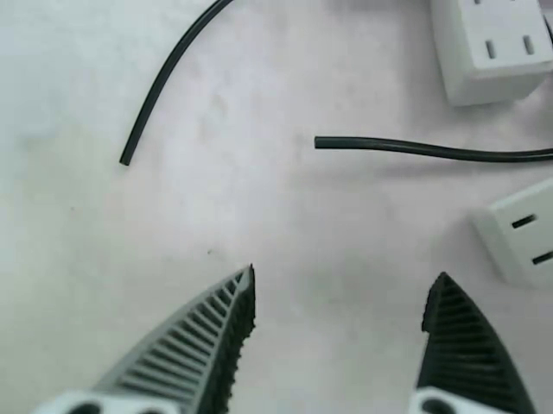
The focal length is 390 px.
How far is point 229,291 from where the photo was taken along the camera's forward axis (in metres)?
0.11

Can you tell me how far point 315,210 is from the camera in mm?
143

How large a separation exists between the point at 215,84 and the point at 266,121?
2.7 centimetres

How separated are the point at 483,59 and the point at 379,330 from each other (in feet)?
0.31

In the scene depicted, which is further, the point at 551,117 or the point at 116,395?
the point at 551,117

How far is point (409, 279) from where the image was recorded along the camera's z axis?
0.14 m

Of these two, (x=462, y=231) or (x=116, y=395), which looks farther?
(x=462, y=231)

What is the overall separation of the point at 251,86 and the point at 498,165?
0.317ft

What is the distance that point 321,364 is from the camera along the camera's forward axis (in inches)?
5.23

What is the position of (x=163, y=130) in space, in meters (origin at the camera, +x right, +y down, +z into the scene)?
(-0.045, -0.031, 0.155)

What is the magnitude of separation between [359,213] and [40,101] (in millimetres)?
138

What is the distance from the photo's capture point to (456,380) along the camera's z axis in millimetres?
90

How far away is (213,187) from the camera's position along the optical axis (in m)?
0.15

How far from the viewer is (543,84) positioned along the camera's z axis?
0.14m

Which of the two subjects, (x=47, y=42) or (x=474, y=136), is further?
(x=47, y=42)

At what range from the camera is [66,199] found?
0.503ft

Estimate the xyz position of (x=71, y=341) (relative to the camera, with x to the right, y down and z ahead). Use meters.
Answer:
(-0.075, 0.048, 0.143)

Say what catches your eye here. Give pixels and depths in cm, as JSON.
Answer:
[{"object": "bare worktop", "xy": [259, 216], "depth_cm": 14.5}]
